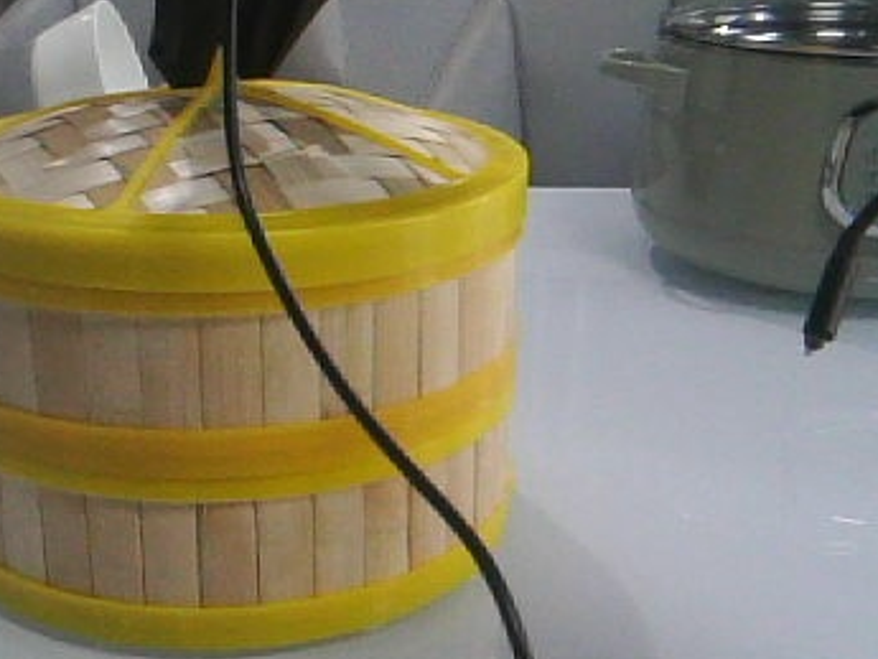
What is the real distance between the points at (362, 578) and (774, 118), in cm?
40.3
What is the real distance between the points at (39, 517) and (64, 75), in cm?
40.7
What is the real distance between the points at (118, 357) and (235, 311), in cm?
3.8
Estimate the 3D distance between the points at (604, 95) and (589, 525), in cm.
70.1
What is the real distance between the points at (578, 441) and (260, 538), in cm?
21.3
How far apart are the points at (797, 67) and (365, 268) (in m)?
0.396
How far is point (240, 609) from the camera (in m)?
0.394
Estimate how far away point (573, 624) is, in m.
0.420
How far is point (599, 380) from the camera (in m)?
0.613
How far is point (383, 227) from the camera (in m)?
0.362
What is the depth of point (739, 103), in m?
0.671
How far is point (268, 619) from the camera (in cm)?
39.6
